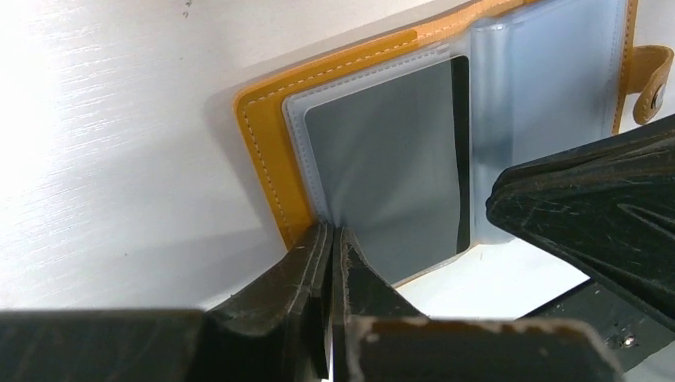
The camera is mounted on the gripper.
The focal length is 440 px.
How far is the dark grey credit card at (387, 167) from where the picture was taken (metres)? About 0.146m
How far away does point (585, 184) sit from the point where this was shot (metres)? About 0.117m
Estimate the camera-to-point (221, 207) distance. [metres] About 0.136m
